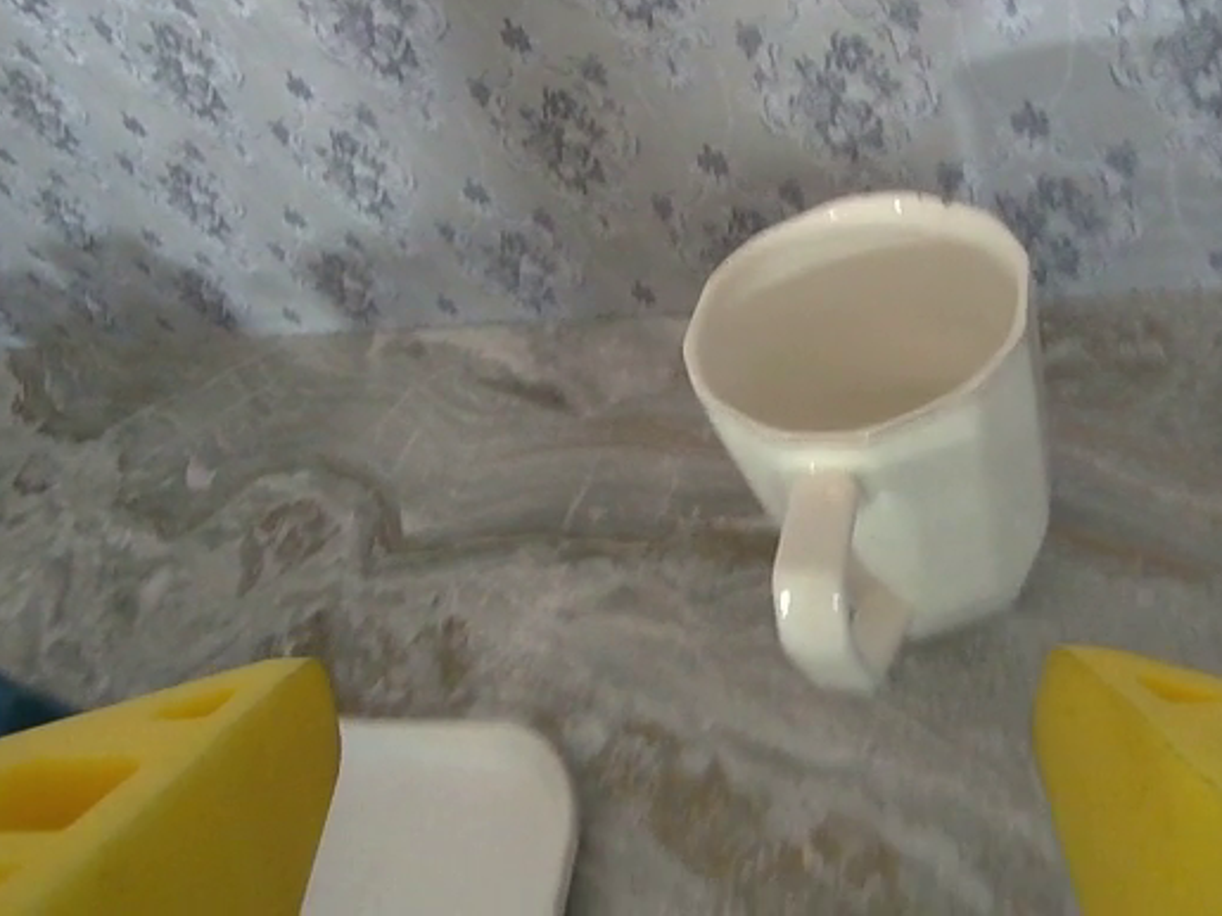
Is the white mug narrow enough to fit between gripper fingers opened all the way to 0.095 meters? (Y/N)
Y
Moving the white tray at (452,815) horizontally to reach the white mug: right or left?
right
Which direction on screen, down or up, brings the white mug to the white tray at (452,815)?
down
